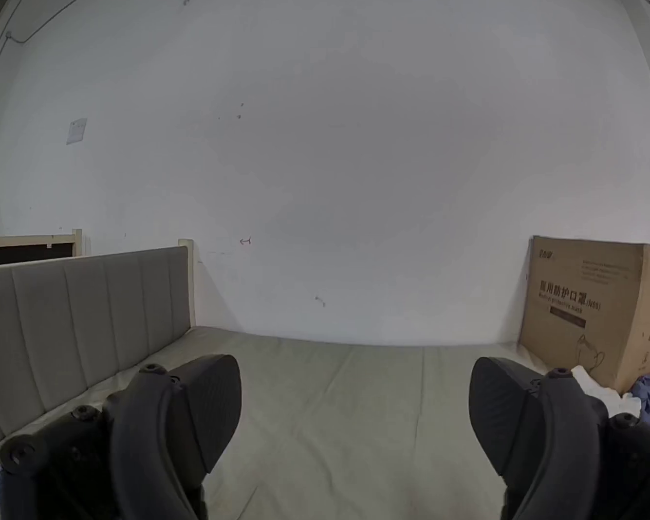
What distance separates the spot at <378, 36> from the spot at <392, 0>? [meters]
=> 0.285 m.
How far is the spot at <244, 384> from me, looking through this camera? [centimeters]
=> 75.7 cm.
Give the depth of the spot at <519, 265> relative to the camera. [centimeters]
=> 102.5 cm.
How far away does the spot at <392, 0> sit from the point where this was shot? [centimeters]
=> 93.4 cm.
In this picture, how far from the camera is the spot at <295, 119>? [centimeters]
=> 107.0 cm.
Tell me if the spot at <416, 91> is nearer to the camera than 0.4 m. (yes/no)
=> No.
